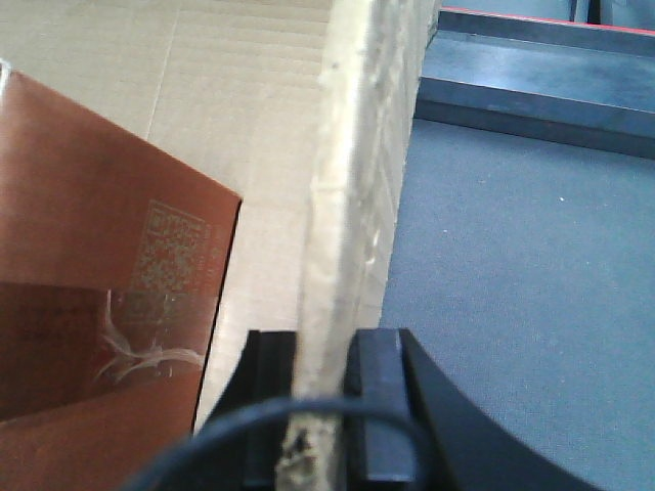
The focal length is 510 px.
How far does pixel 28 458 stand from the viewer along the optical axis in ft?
0.491

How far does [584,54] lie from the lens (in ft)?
3.328

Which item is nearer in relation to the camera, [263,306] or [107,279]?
[107,279]

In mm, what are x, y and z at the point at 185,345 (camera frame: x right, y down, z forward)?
(-65, 52, 231)

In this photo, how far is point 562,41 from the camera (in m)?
1.044

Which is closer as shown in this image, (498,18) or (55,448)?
(55,448)

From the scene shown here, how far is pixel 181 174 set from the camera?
20.3 cm

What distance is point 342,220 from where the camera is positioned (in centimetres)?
8.7

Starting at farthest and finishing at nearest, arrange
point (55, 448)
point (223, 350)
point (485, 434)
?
point (223, 350) > point (55, 448) > point (485, 434)

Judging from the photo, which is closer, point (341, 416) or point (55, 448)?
point (341, 416)

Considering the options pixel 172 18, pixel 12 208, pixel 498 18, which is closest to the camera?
pixel 12 208

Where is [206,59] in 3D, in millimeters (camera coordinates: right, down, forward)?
(-71, -100, 299)

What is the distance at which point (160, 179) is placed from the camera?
0.188 metres

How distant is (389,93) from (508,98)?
1.200 feet

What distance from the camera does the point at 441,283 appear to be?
2.037 feet

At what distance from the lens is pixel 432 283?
621 mm

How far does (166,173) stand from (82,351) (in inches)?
2.73

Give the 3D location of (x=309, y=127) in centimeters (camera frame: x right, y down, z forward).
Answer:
(-1.0, -5.7, 27.9)

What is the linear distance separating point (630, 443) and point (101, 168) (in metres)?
0.537

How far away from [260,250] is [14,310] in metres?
0.145

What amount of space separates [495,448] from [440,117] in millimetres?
764

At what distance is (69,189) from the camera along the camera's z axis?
0.142 m

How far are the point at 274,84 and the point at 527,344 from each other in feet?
1.400
